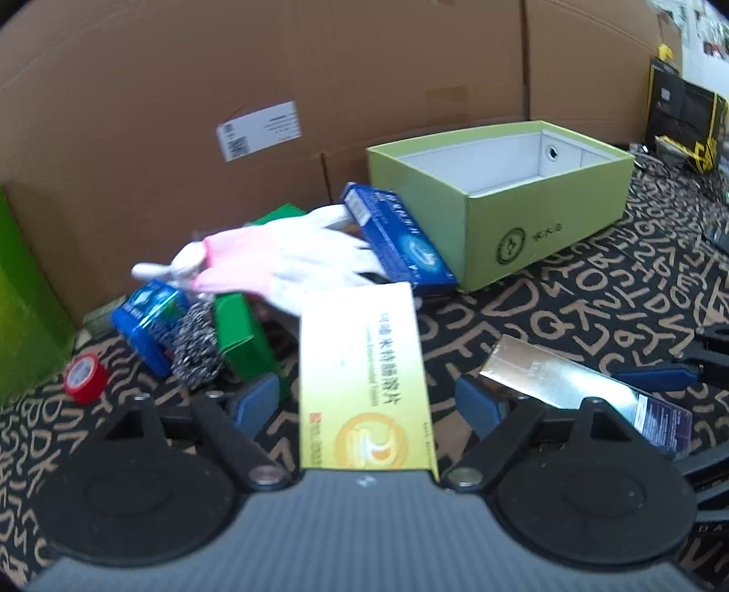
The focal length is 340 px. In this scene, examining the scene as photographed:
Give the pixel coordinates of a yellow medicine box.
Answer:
(365, 374)

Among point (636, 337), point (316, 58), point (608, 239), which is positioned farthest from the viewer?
point (608, 239)

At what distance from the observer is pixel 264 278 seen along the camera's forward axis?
226mm

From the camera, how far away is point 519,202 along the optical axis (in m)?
0.24

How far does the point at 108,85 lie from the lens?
20.1 cm

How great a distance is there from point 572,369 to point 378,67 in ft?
1.13

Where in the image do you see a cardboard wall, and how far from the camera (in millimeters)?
(274,68), 271 millimeters

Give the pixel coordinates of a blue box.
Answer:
[401, 237]

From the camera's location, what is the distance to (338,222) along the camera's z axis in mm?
281

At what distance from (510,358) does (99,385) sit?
1.070 ft

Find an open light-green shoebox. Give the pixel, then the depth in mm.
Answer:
(501, 201), 229 mm

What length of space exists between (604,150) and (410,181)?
10.83 inches

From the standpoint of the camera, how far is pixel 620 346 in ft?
0.67

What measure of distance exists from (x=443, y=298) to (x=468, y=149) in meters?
0.22

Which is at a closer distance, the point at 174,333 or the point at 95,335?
the point at 174,333

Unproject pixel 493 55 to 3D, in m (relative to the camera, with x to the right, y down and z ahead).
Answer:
(0.176, -0.329, 0.357)

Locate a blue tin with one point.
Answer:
(146, 324)

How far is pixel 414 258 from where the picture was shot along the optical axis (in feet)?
0.84

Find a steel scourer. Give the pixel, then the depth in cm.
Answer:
(196, 346), 21.7 cm

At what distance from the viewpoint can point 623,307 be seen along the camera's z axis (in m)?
0.23

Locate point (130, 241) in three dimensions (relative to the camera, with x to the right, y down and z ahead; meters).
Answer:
(-0.250, -0.058, 0.296)

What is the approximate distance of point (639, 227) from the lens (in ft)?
1.06

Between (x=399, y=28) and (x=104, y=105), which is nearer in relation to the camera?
(x=104, y=105)
